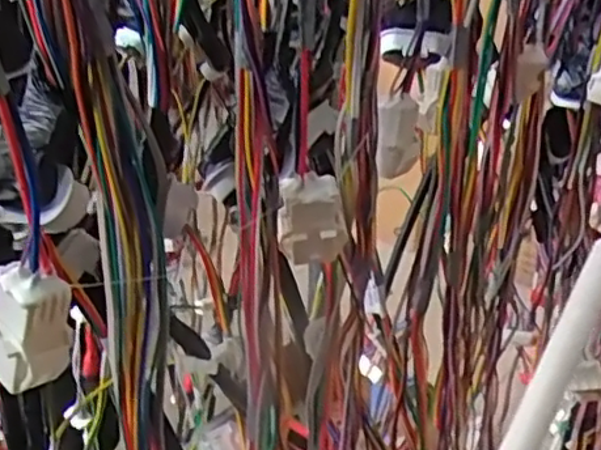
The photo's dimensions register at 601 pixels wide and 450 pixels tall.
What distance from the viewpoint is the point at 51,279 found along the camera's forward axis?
193 mm

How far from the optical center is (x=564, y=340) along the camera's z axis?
0.849 ft

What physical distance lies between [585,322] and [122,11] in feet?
1.86

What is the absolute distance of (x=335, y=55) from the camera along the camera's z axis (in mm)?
402

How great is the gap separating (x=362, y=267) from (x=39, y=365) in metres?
0.17

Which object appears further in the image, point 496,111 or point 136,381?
point 496,111

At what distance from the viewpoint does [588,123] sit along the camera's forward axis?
19.72 inches

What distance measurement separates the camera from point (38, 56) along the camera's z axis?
0.28 meters

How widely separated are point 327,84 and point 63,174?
184 mm

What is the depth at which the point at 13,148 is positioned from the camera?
178mm

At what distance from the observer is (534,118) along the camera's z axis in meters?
0.44

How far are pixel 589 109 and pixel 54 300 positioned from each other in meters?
0.41

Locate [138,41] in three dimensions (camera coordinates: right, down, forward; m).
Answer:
(-0.155, -0.176, 0.693)

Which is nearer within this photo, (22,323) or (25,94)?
(22,323)

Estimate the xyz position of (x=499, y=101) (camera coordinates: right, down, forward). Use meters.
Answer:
(0.108, -0.067, 0.404)

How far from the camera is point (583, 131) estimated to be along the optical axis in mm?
505

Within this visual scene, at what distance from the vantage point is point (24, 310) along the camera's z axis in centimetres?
18.8

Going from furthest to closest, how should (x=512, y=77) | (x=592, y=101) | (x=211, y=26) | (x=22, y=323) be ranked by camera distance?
(x=211, y=26) > (x=592, y=101) > (x=512, y=77) > (x=22, y=323)

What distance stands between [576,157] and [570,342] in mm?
290

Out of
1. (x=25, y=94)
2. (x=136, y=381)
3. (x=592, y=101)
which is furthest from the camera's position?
(x=592, y=101)

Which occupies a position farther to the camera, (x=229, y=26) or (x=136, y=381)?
(x=229, y=26)

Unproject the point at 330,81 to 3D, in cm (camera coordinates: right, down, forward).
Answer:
(1.7, -8.0, 41.1)
